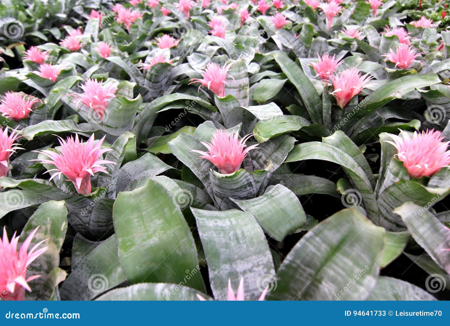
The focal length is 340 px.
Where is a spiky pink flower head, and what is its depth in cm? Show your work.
Position in the image: (77, 161)
Opposite edges: (33, 160), (113, 162)
Apparent size = sqrt((113 - 33)^2 + (162 - 160)^2) = 80 px
Real size: about 13.0 cm
Distance = focal length * real size / apparent size = 340 * 13.0 / 80 = 55.2 cm
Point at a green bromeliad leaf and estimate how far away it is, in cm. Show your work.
Position in the image: (332, 260)
Opposite edges: (269, 298), (383, 230)
Apparent size = sqrt((383 - 269)^2 + (298 - 230)^2) = 133 px
Real size: about 17.3 cm
Distance = focal length * real size / apparent size = 340 * 17.3 / 133 = 44.2 cm
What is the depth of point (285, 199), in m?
0.536
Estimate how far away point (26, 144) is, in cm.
80.6
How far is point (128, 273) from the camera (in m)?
0.470
